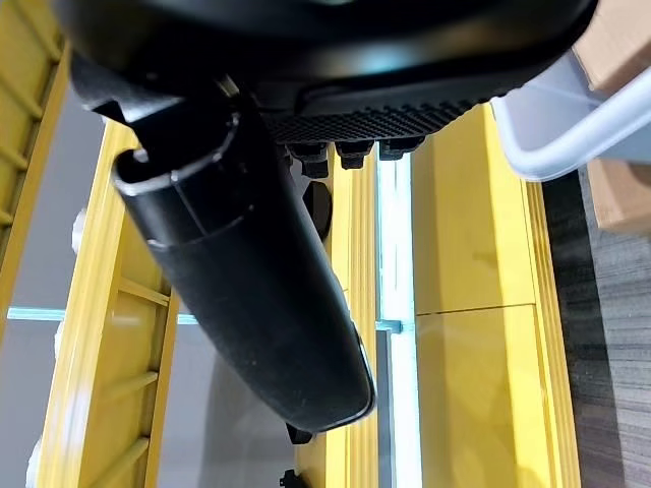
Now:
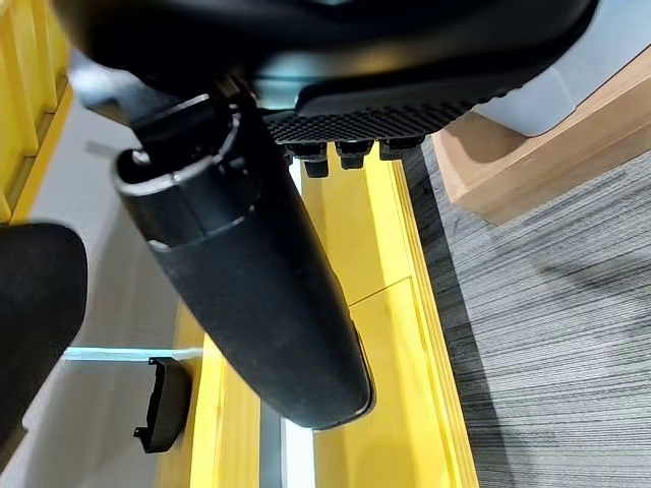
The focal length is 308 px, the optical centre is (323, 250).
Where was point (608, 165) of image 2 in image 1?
out of view
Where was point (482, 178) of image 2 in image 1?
[647, 206]
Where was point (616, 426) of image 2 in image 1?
out of view
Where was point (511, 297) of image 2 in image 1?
out of view
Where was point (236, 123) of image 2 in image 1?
on the gripper
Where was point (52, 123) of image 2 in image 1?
hidden
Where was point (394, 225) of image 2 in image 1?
[518, 234]
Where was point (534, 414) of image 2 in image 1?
out of view
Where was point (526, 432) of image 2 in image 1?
[648, 472]
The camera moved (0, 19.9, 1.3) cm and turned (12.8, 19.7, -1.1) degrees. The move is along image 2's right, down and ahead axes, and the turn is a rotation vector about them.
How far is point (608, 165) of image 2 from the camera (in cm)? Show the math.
Match in image 1: out of view, so can't triangulate
Depth by eye ≈ 55.1 cm
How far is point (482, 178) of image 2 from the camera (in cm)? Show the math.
Match in image 1: (647, 206)
Lens distortion: small
Corrected for the turn = (647, 206) rotated by (-12.8, -19.7, 1.1) degrees = (478, 282)
Parallax in y = 282 - 178 = 104 px
Pixels from centre = 282 - 250 = 32 px
Depth = (focal length · move down - pixels from centre · move ahead) / parallax = (308 · 19.9 - 32 · 1.3) / 104 = (6129.2 - 41.6) / 104 = 6087.6 / 104 = 58.5 cm
